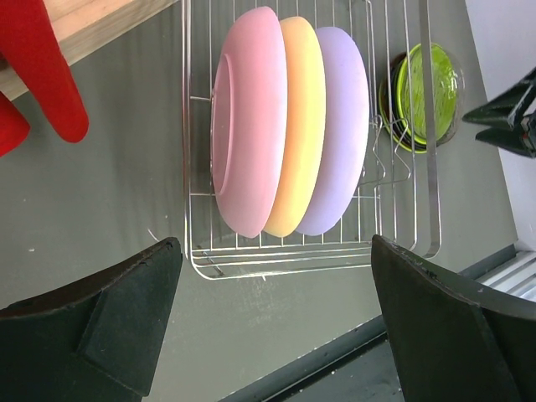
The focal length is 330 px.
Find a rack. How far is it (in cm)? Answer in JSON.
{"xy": [395, 201], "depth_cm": 51.9}
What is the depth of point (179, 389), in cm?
36.6
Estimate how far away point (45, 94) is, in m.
0.186
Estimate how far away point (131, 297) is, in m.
0.100
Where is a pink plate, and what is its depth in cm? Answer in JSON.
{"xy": [248, 127], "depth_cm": 21.9}
